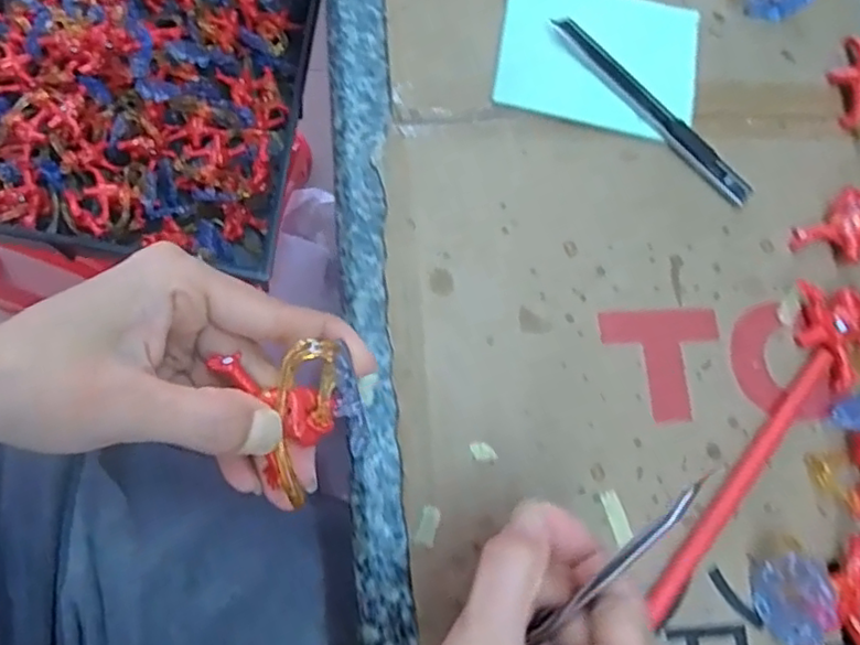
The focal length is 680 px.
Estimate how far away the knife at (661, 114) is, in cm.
33.2
